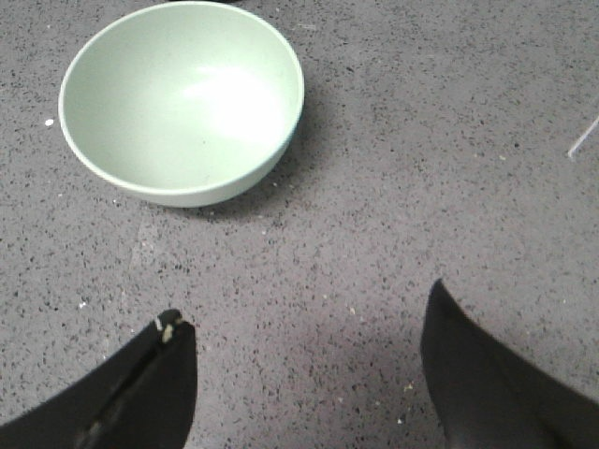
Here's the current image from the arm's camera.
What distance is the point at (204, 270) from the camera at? The camera sees the point at (204, 270) at a depth of 26.9 cm.
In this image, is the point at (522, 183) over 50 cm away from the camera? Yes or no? No.
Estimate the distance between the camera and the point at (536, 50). The depth of the point at (536, 50) is 34.4 cm.
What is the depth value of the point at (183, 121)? By my estimate, the point at (183, 121) is 31.5 cm from the camera.
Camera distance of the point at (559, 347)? By my estimate, the point at (559, 347) is 25.1 cm from the camera.
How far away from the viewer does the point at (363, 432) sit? The scene depth at the point at (363, 432) is 23.3 cm.
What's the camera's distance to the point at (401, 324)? The picture puts the point at (401, 324) at a depth of 25.6 cm.
